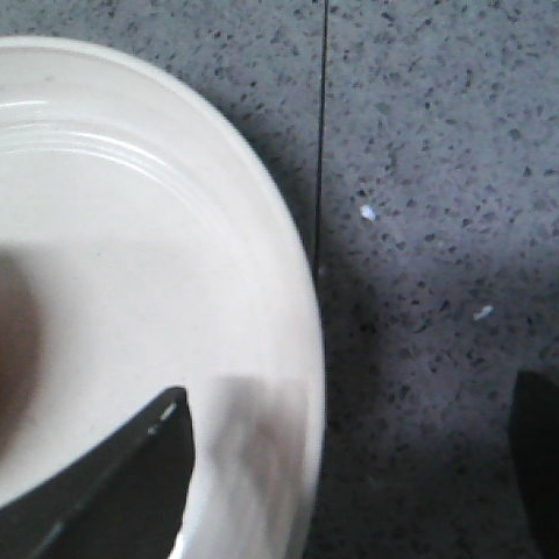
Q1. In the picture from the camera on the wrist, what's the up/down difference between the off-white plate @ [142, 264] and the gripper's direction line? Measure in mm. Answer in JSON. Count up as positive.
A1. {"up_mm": 18}

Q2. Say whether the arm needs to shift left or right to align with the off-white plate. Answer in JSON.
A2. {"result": "left"}

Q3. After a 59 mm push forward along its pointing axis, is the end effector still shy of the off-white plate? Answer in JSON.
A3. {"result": false}

